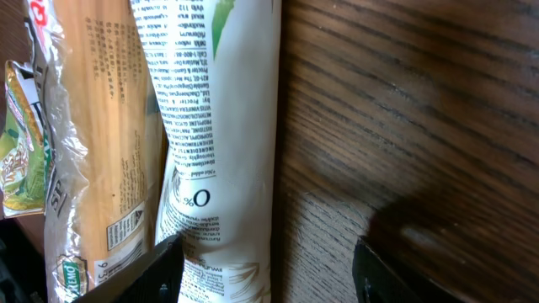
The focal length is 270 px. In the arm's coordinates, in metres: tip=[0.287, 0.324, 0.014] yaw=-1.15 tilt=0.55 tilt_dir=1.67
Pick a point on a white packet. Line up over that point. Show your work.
White packet: at (210, 38)
Spot straight below the gripper: (294, 221)
Gap right in the image ~ -0.008 m
Gap up in the image ~ 0.068 m
Image right, in the arm's axes = (cos(yaw), sin(yaw)) = (cos(-1.15), sin(-1.15)) = (0.408, -0.913)
Image up, in the arm's axes = (-sin(yaw), cos(yaw)) = (0.913, 0.408)
Move = gap right * image right + gap up * image up = -0.008 * (0.408, -0.913) + 0.068 * (0.913, 0.408) = (0.059, 0.035) m
New position = tip + move = (0.287, 0.324) + (0.059, 0.035) = (0.346, 0.359) m
Length of the move = sqrt(0.059**2 + 0.035**2) = 0.069 m
Lined up already (within 0.02 m)? 0.069 >= 0.02, so no
